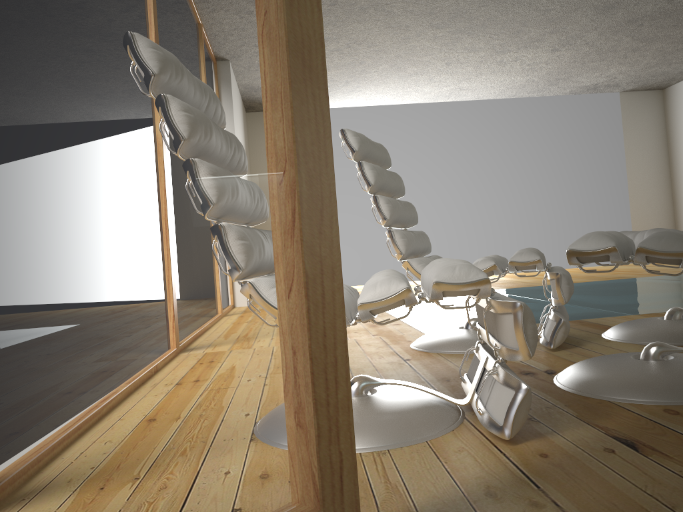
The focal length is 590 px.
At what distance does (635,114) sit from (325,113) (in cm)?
884

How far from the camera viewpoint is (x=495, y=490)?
103 centimetres

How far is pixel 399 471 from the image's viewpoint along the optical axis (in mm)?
1146

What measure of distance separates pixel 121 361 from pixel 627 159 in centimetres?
900

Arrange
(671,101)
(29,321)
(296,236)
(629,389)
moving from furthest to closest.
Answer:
(671,101) > (629,389) > (296,236) > (29,321)

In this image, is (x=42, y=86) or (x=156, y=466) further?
(x=156, y=466)

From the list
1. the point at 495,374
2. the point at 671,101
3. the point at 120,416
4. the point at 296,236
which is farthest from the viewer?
the point at 671,101

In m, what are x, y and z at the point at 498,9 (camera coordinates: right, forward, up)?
(1.36, 5.11, 1.98)

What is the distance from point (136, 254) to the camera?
2.05 ft

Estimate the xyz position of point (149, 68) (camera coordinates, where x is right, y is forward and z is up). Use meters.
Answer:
(-0.21, 0.65, 0.19)

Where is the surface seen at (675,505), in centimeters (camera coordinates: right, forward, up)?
(52, 92, -41)

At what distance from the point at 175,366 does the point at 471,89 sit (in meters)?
7.54

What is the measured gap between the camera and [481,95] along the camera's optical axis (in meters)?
8.04

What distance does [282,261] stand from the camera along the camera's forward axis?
787mm

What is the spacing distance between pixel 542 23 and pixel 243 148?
5.51 meters

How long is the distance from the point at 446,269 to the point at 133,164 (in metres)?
0.81

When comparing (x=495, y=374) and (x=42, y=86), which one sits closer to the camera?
(x=42, y=86)

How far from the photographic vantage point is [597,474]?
3.48 ft

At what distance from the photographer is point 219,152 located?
0.72 metres

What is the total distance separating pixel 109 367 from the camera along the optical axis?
0.59 metres

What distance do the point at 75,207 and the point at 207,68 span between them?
9.6 inches

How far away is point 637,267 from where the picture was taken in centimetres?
727
